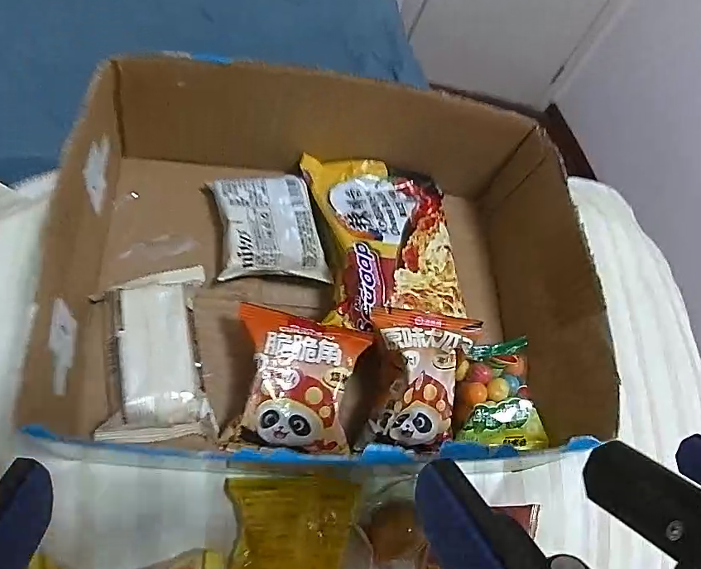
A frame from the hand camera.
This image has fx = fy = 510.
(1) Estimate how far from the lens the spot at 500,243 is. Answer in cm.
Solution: about 43.4cm
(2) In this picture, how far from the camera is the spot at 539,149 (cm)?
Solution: about 38.8cm
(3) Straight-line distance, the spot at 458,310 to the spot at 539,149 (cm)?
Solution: about 15.2cm
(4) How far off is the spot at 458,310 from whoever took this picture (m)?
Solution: about 0.366m
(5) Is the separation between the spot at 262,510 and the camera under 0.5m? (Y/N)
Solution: Y
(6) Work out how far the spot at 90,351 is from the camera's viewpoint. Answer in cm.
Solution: about 29.9cm
